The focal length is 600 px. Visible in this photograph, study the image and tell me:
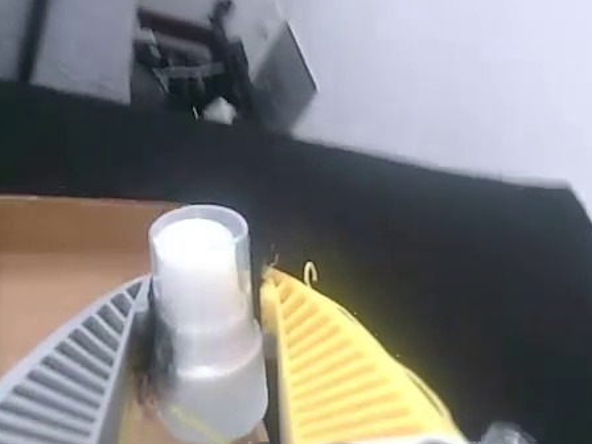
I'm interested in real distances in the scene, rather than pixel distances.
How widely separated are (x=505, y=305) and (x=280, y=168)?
27.4cm

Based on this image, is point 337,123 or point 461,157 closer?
point 461,157

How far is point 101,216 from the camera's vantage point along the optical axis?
386 mm

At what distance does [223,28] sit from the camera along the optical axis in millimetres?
2040

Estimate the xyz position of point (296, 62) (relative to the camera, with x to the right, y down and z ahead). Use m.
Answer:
(0.003, -0.446, 1.669)

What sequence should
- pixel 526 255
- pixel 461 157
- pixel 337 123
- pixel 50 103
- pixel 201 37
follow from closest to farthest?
pixel 50 103 → pixel 526 255 → pixel 461 157 → pixel 337 123 → pixel 201 37

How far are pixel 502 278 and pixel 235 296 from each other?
0.612 meters

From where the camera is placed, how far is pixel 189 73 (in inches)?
77.69

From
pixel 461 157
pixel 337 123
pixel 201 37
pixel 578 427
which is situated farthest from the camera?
pixel 201 37

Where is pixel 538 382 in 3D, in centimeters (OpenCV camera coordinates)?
(22.4, 14.8, 60.1)

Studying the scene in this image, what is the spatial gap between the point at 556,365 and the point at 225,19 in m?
1.691

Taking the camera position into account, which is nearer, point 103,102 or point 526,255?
point 103,102

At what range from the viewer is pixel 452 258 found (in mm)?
639

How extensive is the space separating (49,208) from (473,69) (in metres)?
0.949

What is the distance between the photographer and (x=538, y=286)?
708 mm

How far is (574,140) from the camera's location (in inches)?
38.34

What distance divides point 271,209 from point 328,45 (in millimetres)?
1090

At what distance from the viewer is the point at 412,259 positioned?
60.3 centimetres

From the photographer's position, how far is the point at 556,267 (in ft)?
2.476

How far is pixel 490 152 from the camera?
1.106 m

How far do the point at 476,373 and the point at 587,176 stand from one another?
53.7 cm

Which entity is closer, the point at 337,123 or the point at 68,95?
the point at 68,95

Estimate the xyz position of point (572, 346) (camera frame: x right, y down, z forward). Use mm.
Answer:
(283, 127, 666)
